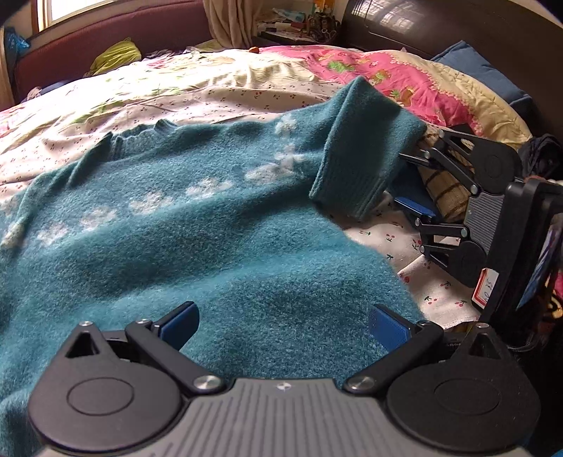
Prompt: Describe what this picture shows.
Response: A teal sweater is spread out on a bed with a patterned sheet, with an open black gripper in the foreground and another black robot arm reaching in from the right.

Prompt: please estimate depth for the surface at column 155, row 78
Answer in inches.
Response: 23.6 inches, roughly.

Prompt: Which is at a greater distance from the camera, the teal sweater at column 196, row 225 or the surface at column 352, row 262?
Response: The teal sweater at column 196, row 225 is the more distant one.

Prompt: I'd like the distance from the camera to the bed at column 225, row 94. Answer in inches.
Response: Close to 19.4 inches.

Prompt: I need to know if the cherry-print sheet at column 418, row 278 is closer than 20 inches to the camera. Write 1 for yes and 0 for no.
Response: 1

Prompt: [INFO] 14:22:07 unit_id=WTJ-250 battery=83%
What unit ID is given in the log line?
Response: The unit ID is WTJ-250.

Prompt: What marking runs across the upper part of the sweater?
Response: A row of pale, whitish patches runs across it.

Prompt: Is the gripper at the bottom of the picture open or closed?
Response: The gripper is open, with its two fingers spread well apart.

